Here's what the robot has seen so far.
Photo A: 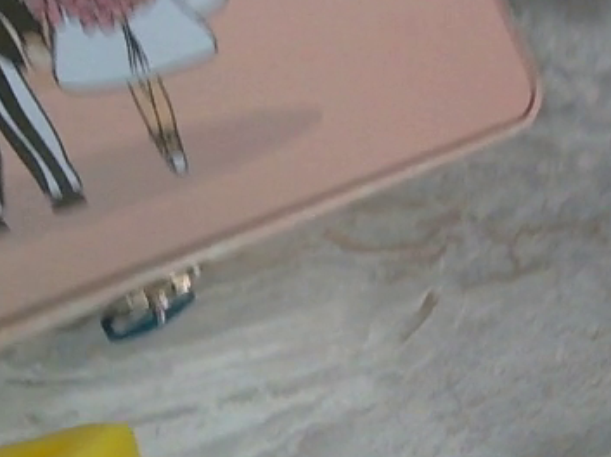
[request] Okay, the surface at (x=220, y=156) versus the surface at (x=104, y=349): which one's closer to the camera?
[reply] The surface at (x=220, y=156).
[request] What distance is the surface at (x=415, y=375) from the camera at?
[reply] 25.7 centimetres.
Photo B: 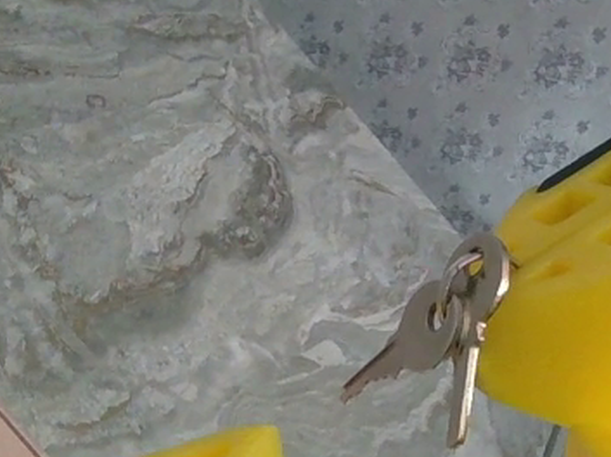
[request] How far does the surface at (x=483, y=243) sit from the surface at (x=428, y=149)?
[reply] 60.9 centimetres.
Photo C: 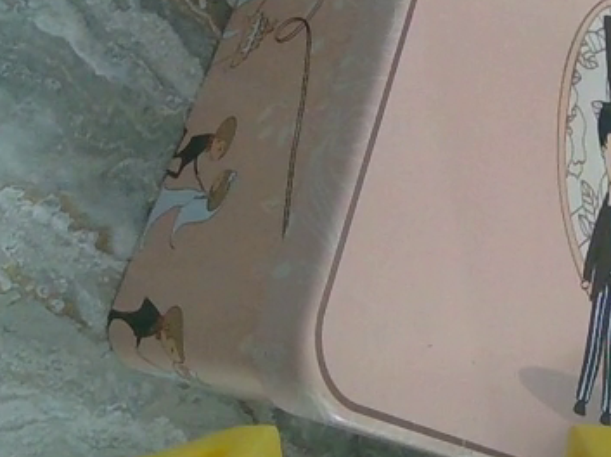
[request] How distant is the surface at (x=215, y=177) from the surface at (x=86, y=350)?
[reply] 5.6 centimetres.
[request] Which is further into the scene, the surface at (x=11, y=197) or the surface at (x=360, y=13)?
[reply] The surface at (x=11, y=197).
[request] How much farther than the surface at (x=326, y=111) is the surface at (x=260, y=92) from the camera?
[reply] 3.1 centimetres.
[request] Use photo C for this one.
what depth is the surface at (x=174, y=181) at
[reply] 19.2 centimetres.
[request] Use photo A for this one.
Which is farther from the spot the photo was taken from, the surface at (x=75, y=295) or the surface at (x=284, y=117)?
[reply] The surface at (x=284, y=117).
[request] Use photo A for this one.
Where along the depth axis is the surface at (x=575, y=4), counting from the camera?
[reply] 32.6 centimetres.
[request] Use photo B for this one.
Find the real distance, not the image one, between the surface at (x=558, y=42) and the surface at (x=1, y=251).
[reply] 46.6 centimetres.
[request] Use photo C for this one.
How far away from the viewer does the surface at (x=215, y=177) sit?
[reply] 17.2 centimetres.
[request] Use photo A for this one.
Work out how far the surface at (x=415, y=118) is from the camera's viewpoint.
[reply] 17.7 centimetres.
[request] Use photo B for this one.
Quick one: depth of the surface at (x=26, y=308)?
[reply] 39.0 centimetres.
